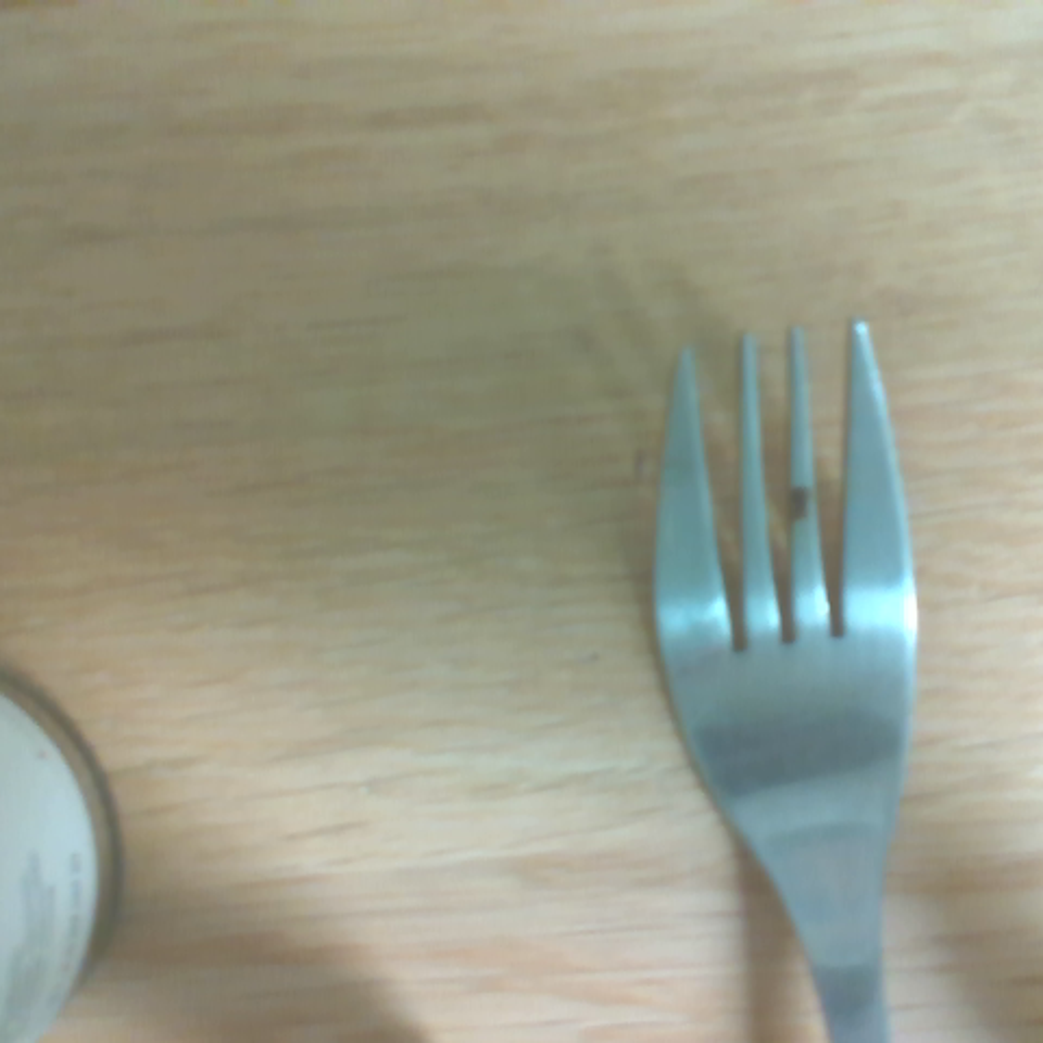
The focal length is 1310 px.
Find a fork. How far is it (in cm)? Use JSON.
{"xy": [794, 718], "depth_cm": 15.9}
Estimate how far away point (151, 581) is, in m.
0.16
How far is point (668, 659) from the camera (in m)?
0.16
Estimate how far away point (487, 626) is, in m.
0.16
